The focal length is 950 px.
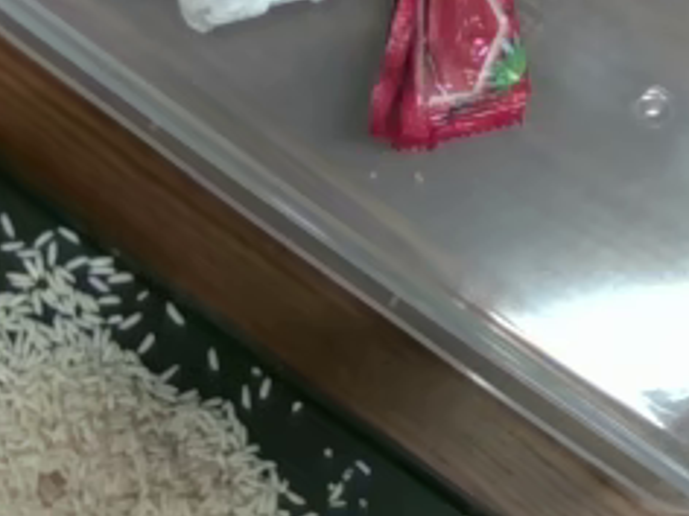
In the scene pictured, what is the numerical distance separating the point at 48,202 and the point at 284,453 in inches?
3.82

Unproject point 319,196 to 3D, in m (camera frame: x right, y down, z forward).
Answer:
(-0.006, -0.018, 0.282)

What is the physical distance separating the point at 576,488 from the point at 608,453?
1.4 cm

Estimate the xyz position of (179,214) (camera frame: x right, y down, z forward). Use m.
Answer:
(-0.047, -0.013, 0.284)

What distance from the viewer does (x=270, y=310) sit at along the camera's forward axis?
28.3 cm

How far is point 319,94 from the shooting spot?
0.283 m

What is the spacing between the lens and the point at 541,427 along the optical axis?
281 mm

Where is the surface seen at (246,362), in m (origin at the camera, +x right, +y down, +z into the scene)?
(-0.027, 0.030, 0.279)

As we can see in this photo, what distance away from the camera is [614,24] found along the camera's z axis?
28.3cm

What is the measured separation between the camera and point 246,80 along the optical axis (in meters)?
0.283

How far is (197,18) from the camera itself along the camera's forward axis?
0.247m

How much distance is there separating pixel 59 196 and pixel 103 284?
2.9 cm

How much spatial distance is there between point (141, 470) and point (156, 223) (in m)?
0.070

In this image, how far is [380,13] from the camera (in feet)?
0.926

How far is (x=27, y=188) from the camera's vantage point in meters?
0.280

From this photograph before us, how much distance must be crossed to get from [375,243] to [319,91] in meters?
0.048

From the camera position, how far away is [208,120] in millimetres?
283

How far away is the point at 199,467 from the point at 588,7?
0.178 metres
